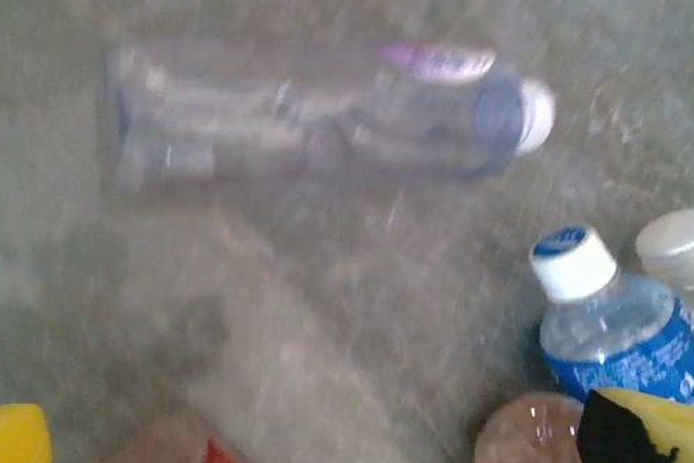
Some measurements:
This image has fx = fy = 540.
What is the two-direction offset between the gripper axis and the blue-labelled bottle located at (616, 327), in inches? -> Go 5.0 in right and 2.7 in down.
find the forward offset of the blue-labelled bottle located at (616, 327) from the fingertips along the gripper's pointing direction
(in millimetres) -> Looks like 116 mm.
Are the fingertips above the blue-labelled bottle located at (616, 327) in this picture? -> No.
